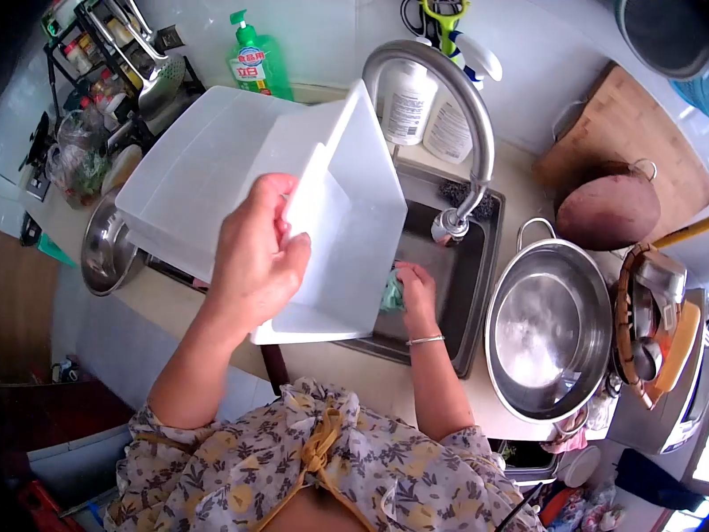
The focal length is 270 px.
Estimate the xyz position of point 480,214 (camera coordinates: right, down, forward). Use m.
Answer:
(0.263, -0.109, 0.521)

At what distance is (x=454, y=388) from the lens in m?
0.34

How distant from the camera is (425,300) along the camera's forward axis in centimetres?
40.5

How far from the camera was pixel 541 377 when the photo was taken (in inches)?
15.20

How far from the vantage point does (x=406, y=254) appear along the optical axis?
68.3 cm

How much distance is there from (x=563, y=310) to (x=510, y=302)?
0.439 feet

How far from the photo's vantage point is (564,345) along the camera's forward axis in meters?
0.40

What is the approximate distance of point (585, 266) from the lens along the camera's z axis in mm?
381

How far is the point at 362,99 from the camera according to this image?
0.26 meters

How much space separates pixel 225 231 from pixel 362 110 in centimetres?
19.6

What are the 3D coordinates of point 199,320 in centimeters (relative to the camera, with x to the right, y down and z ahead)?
(-12.0, 4.1, 18.2)

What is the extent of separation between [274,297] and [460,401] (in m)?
0.30

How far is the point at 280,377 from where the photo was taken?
0.39 m

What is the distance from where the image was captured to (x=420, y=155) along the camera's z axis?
518 mm

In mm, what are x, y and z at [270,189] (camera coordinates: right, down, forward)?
(-62, -57, 190)

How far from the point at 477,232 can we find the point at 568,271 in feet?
1.06

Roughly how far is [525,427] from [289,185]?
601mm
